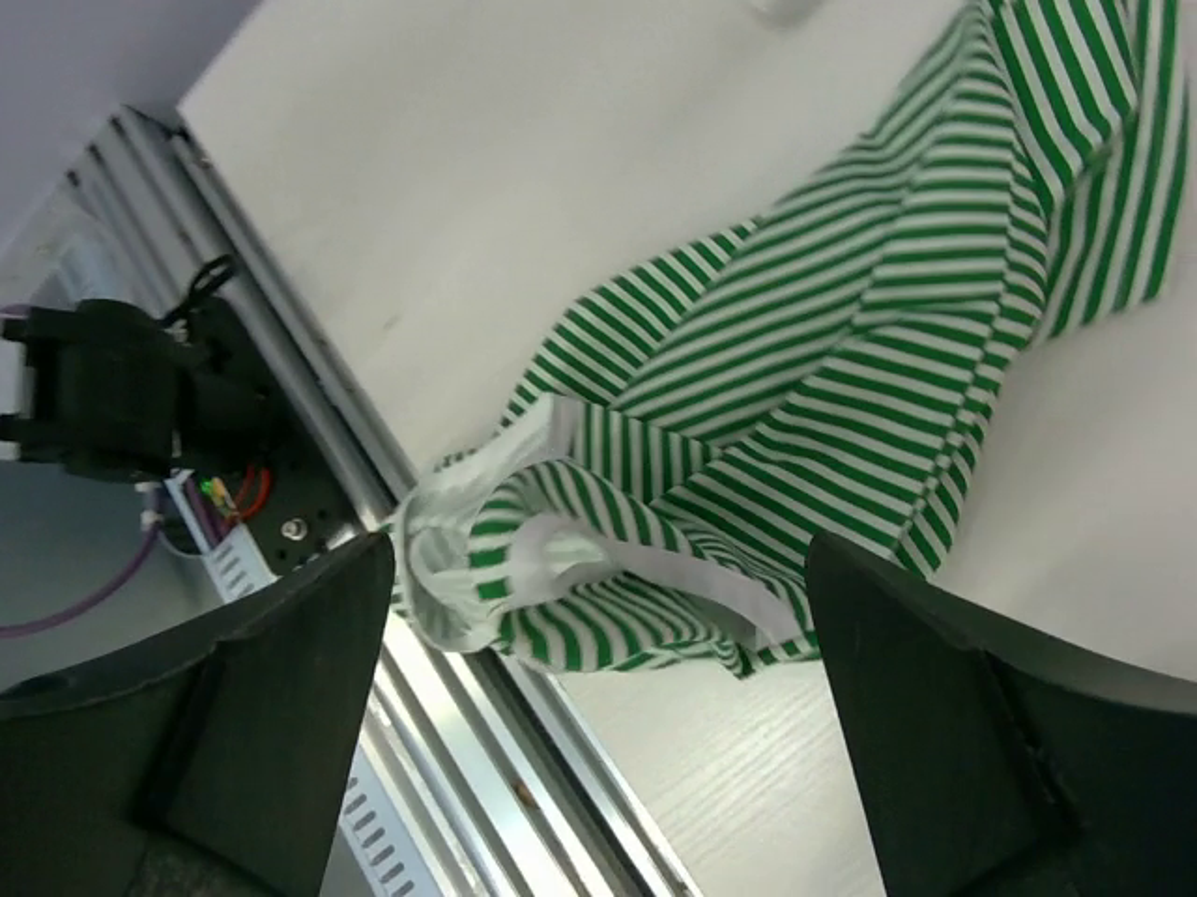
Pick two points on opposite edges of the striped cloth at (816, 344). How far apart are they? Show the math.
Physical size ~ 17.3 cm
Opposite edges: (727, 228), (955, 525)
Size in the image = sqrt((955 - 727)**2 + (525 - 228)**2) = 374 px
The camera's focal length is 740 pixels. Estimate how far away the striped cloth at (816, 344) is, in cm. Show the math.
Distance = focal length * physical size / size in the image = 740 * 17.3 / 374 = 34.2 cm
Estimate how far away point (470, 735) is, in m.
0.402
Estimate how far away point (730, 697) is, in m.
0.354
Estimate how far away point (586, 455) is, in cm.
34.6
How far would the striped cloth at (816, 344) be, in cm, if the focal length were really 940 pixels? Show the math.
Distance = focal length * physical size / size in the image = 940 * 17.3 / 374 = 43.5 cm
